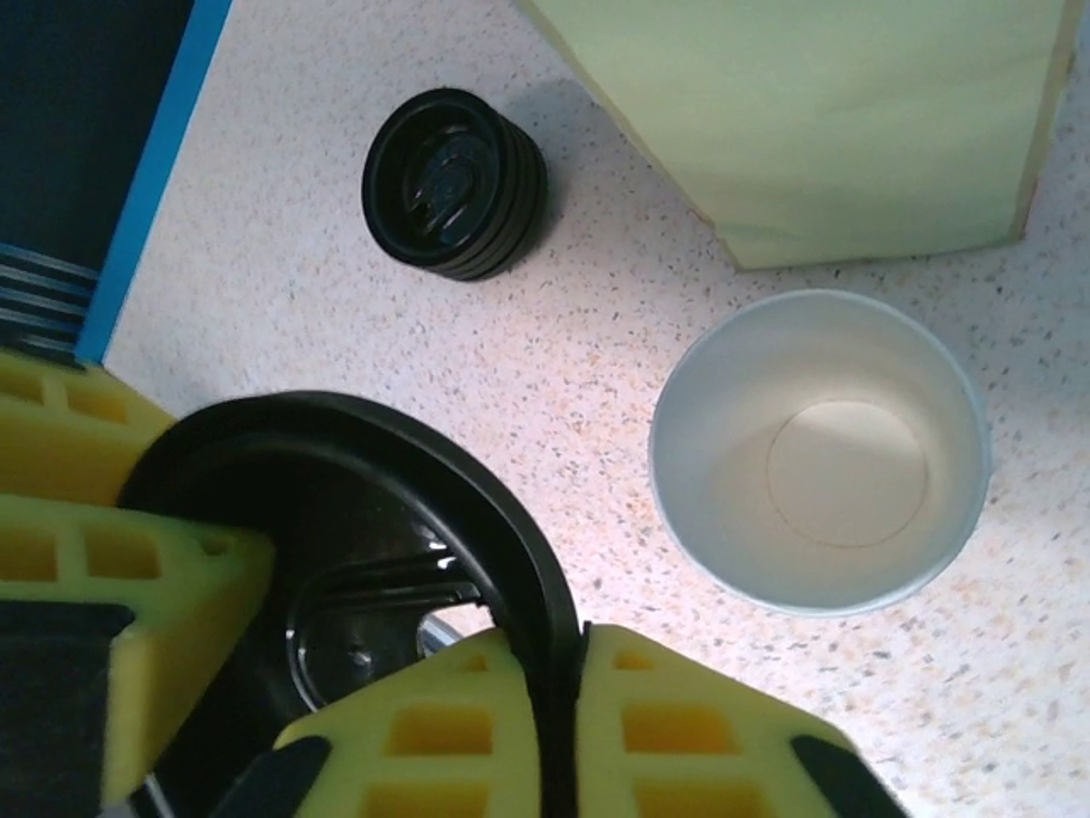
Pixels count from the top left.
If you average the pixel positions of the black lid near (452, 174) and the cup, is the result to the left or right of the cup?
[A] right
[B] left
[B] left
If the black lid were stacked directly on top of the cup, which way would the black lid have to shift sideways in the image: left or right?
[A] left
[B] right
[B] right
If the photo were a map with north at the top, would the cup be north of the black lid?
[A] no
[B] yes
[A] no
